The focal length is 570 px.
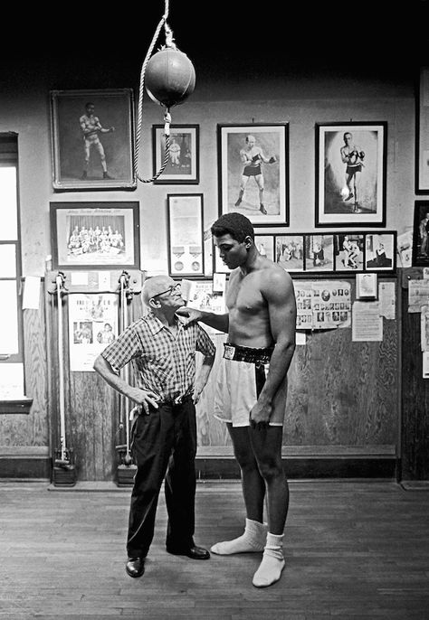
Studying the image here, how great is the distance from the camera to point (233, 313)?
2.84 m

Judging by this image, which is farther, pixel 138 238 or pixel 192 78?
pixel 138 238

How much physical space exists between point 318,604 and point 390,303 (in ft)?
6.85

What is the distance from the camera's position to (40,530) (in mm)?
3203

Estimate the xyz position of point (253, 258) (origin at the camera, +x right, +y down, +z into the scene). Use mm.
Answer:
(193, -250, 2777)

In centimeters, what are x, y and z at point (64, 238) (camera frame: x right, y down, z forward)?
(-102, -49, 385)

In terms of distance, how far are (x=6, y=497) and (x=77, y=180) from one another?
2.14 m

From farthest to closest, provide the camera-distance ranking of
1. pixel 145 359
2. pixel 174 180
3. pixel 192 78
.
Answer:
pixel 174 180 → pixel 145 359 → pixel 192 78

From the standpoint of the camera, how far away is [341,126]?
3775 millimetres

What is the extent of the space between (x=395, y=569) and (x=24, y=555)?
1.84 meters

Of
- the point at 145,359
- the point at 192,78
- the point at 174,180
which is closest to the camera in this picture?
the point at 192,78

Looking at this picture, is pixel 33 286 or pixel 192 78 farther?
pixel 33 286

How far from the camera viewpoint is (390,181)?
382 cm

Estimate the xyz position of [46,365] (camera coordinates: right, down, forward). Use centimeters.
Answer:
(-116, 38, 392)

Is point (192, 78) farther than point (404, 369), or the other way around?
point (404, 369)

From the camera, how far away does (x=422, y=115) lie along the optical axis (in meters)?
3.75

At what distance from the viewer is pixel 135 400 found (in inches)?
104

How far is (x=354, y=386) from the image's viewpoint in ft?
12.8

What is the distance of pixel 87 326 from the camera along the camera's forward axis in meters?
3.86

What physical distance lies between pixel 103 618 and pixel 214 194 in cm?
259

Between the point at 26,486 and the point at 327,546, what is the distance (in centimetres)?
207

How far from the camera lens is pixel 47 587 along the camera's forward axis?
2.60 meters

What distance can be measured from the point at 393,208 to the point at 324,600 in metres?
2.49
